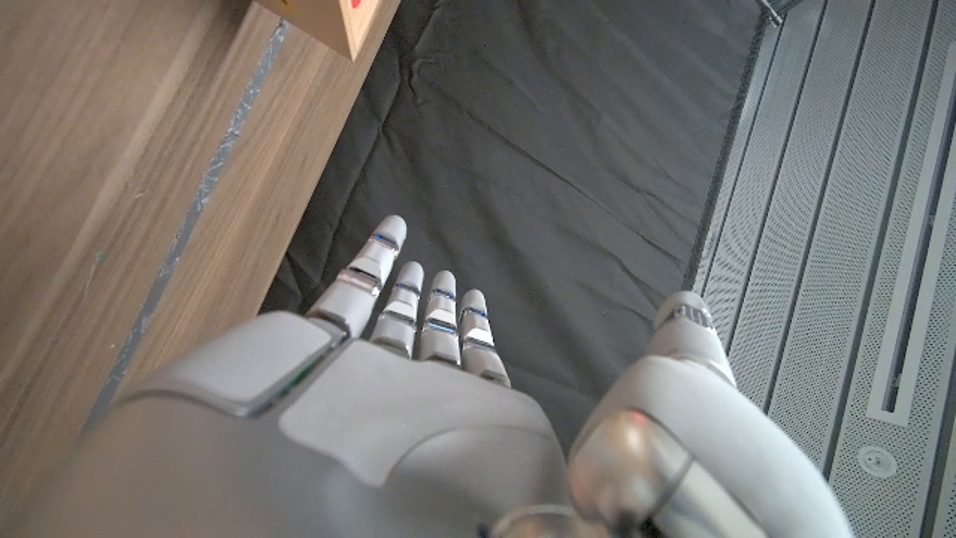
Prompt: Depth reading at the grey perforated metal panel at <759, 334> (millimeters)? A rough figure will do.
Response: 1358mm

